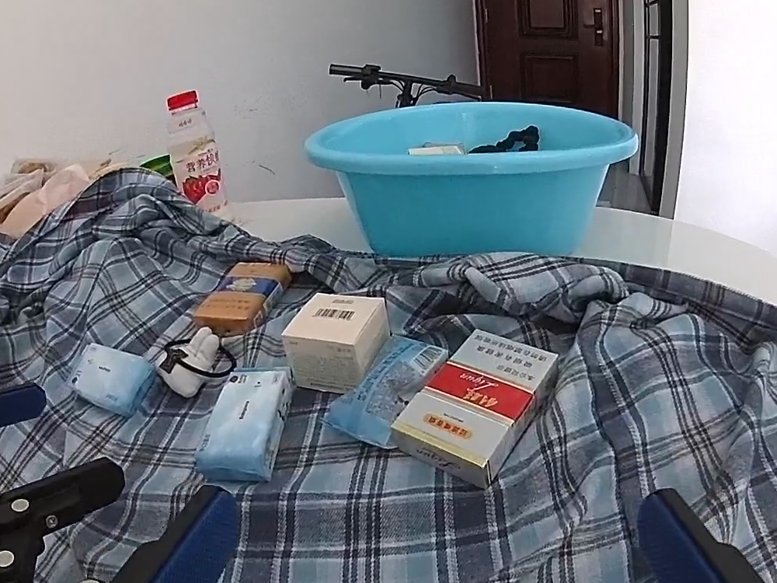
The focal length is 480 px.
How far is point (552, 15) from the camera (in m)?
3.129
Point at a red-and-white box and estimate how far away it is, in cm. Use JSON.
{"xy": [465, 422], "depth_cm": 23.6}
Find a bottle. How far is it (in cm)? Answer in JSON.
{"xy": [193, 144], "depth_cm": 49.6}
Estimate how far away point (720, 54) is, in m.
1.056
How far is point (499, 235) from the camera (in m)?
0.347
